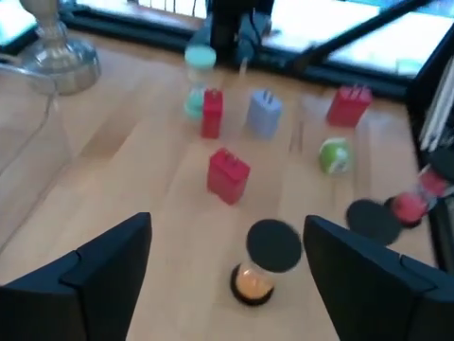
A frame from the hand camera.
Looking at the black round cap at (273, 244) and the blue block at (265, 103), the one lying farther from the gripper's fingertips is the blue block.
In image terms, the vertical direction the red plastic timer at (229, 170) must move to reach the blue block at (265, 103) is up.
In the image, the sideways direction away from the red plastic timer for the gripper is left.
